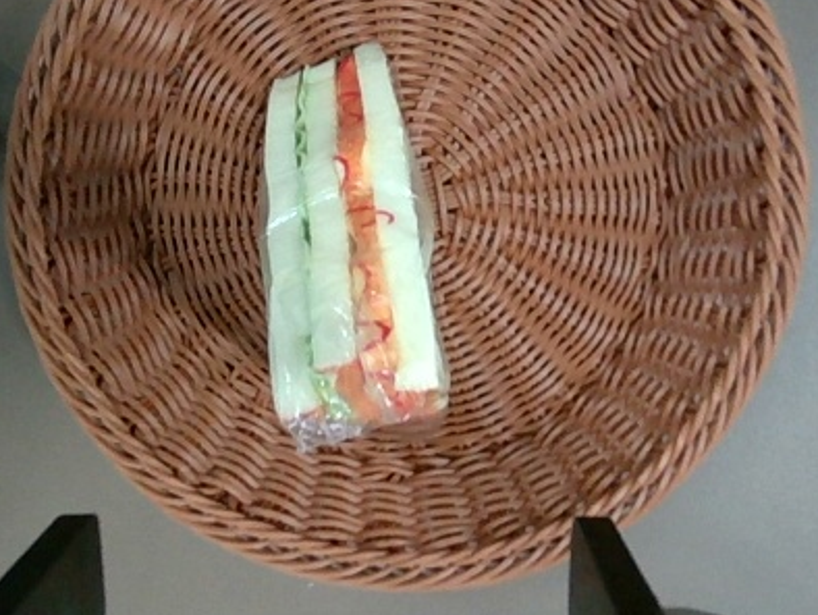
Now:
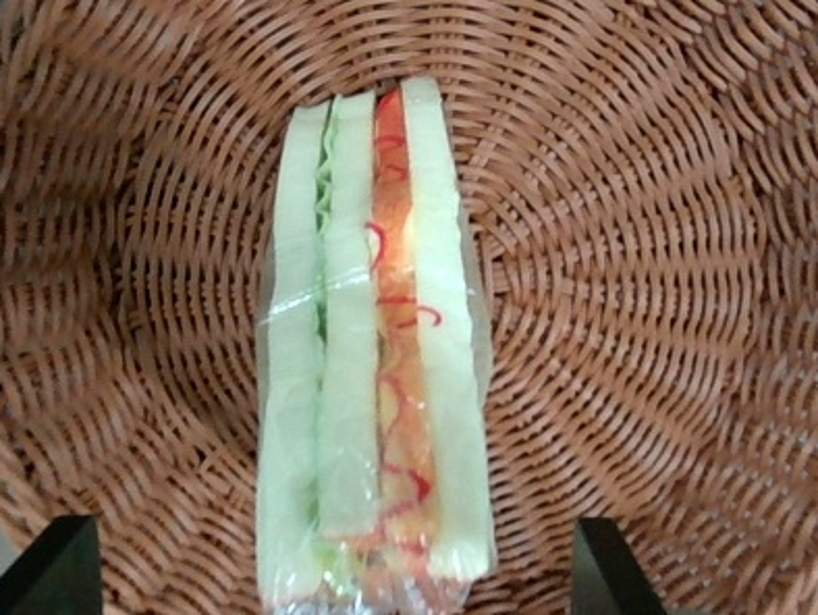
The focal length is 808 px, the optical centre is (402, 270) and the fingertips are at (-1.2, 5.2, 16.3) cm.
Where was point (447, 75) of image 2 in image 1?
[391, 40]
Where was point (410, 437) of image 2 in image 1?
[373, 298]
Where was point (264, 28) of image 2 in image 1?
[243, 19]
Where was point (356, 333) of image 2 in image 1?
[331, 233]
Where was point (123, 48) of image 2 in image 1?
[135, 47]
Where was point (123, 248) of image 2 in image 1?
[151, 207]
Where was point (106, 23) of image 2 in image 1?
[120, 29]
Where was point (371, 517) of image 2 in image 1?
[349, 350]
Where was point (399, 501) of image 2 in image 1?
[370, 341]
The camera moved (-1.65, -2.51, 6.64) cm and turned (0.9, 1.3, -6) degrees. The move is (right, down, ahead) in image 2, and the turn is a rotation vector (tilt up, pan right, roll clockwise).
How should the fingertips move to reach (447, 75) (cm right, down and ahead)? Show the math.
Same point in image 1: (391, 40)
Lens distortion: small
With the camera's turn undone = (391, 40) rotated by (-0.9, -1.3, 6) degrees = (396, 53)
Shift in x = 396 - 447 = -51 px
Pixels from centre = 396 - 402 = -6 px
Depth = (focal length * move right - pixels from centre * move ahead) / shift = (808 * (-1.65) - (-6) * 6.64) / (-51) = (-1333.2 - (-39.84)) / (-51) = -1293.36 / (-51) = 25.4 cm
Right of the camera = (x - centre x) * depth / focal length = (447 - 402) * 25.4 / 808 = 1.4 cm
Down from the camera = (y - centre y) * depth / focal length = (75 - 270) * 25.4 / 808 = -6.1 cm
From the fingertips = (right, down, depth) - fingertips = (1.4, -6.1, 25.4) - (-1.2, 5.2, 16.3) = (2.6, -11.3, 9.1) cm
If I closed now, would that point be between the fingertips? no
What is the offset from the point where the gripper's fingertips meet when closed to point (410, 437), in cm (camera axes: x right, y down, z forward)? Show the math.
Same point in image 1: (373, 298)
Lens distortion: small
With the camera's turn undone = (373, 298) rotated by (-0.9, -1.3, 6) degrees = (351, 307)
Shift in y = 307 - 437 = -130 px
Pixels from centre = 307 - 270 = 37 px
Depth = (focal length * move down - pixels from centre * move ahead) / shift = (808 * (-2.51) - 37 * 6.64) / (-130) = (-2028.08 - 245.68) / (-130) = -2273.76 / (-130) = 17.5 cm
Right of the camera = (x - centre x) * depth / focal length = (410 - 402) * 17.5 / 808 = 0.2 cm
Down from the camera = (y - centre y) * depth / focal length = (437 - 270) * 17.5 / 808 = 3.6 cm
From the fingertips = (right, down, depth) - fingertips = (0.2, 3.6, 17.5) - (-1.2, 5.2, 16.3) = (1.4, -1.6, 1.2) cm
If I closed now, would that point be between the fingertips? maybe
